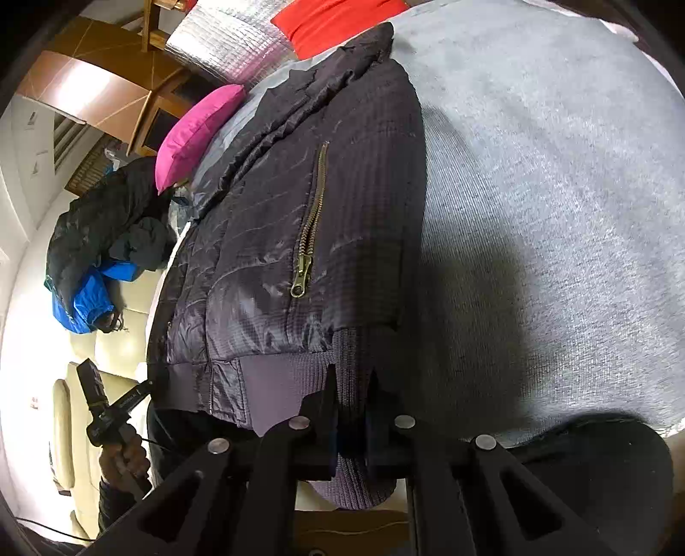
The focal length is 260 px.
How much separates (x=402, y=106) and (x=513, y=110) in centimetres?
8.7

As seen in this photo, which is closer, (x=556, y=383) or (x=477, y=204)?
(x=556, y=383)

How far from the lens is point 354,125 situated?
0.546 feet

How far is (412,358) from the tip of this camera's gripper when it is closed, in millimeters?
37

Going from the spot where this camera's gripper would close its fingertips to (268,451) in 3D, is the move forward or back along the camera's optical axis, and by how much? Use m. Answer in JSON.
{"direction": "back", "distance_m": 0.062}

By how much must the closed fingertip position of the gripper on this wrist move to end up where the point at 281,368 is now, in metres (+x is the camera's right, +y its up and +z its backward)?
(-0.042, -0.008, -0.032)

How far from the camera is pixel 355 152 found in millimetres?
151

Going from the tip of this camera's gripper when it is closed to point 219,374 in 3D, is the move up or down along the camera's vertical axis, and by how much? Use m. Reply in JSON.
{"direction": "down", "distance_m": 0.034}

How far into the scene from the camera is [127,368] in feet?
2.165

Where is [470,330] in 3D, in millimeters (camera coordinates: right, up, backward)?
(64, -17, -125)

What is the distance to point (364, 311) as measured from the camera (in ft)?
0.354

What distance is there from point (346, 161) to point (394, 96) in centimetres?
8.1

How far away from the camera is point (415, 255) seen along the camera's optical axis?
125 mm

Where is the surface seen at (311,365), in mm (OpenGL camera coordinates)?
(-19, -38, -145)

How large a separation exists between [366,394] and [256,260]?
0.133 meters

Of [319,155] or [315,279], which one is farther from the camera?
[319,155]

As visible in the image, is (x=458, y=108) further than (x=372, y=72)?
No

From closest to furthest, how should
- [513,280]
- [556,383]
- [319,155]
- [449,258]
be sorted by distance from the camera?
[556,383] < [513,280] < [449,258] < [319,155]

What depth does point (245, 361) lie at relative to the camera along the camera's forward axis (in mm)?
190

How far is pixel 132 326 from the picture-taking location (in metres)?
0.682

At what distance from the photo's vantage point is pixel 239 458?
0.219 feet

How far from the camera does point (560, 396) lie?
85mm

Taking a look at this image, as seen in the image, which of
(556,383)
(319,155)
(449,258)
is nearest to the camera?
(556,383)

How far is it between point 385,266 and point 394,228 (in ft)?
0.070

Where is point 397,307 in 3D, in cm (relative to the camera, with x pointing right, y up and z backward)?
(2.2, -0.4, -11.2)

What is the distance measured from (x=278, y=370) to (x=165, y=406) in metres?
0.300

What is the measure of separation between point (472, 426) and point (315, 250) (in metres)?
0.130
